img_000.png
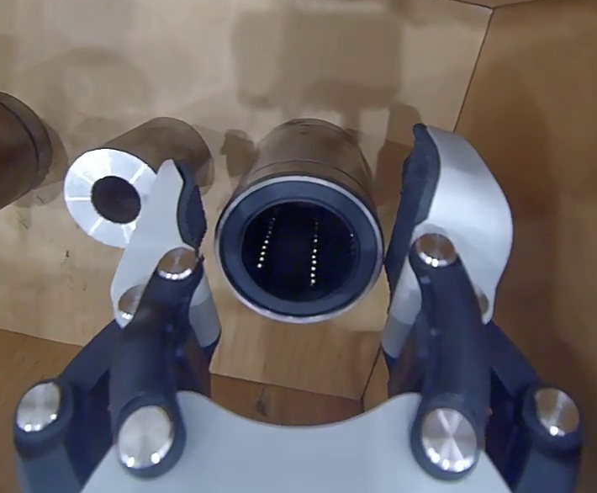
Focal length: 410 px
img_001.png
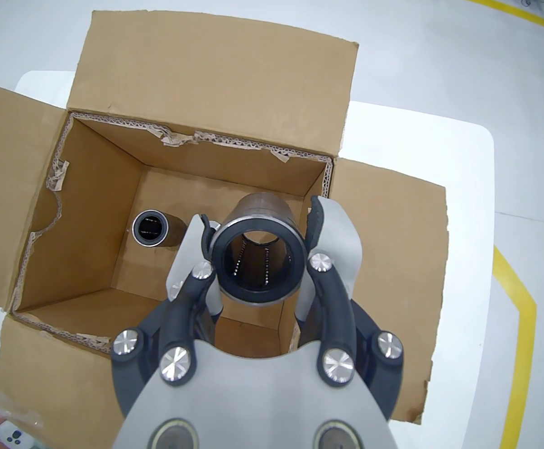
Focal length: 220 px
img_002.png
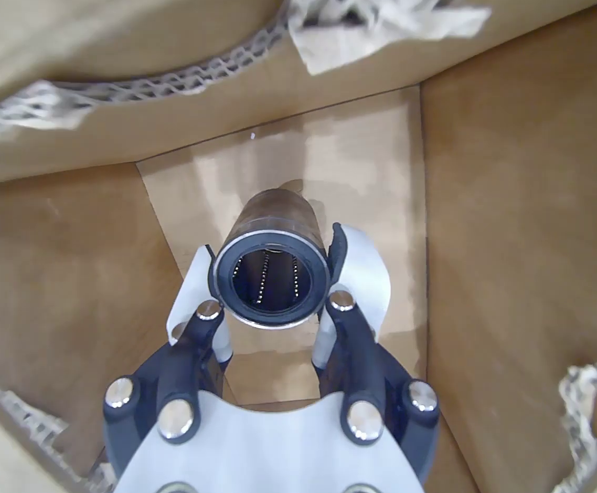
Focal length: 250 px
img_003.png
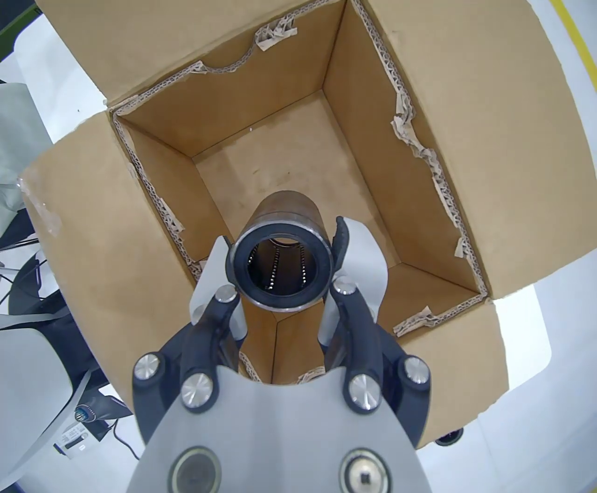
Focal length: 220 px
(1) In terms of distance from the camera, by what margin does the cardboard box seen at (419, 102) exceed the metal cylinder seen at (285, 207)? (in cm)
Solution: Approx. 5.7 cm
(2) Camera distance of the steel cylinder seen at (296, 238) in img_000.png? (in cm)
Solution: Approx. 13.3 cm
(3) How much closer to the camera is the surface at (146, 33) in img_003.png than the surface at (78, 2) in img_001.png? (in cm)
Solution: 100.4 cm
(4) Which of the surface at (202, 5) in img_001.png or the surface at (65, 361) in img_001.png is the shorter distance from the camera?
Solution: The surface at (65, 361) in img_001.png
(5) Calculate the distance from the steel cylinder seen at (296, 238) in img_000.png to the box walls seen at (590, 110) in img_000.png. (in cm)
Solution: Approx. 9.0 cm
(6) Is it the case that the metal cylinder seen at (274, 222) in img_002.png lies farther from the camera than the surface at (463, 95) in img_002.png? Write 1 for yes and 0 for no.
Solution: 0
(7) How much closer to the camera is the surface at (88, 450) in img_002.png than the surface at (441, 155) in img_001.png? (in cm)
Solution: 26.6 cm
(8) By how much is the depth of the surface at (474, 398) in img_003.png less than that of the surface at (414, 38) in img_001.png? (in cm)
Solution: 91.8 cm
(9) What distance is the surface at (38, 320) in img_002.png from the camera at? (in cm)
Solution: Approx. 10.0 cm
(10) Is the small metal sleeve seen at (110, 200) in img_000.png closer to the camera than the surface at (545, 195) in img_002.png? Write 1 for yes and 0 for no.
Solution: 0
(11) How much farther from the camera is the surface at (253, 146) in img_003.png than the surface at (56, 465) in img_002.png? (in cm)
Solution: 23.0 cm
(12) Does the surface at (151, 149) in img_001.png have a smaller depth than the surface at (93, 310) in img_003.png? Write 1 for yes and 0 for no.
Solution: 0
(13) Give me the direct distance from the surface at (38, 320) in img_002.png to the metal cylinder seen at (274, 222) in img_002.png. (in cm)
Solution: Approx. 11.7 cm
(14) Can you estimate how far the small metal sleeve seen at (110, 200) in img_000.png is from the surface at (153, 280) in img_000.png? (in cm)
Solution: Approx. 7.2 cm
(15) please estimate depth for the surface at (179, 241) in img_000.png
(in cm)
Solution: Approx. 9.7 cm
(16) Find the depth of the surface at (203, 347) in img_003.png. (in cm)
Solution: Approx. 6.9 cm
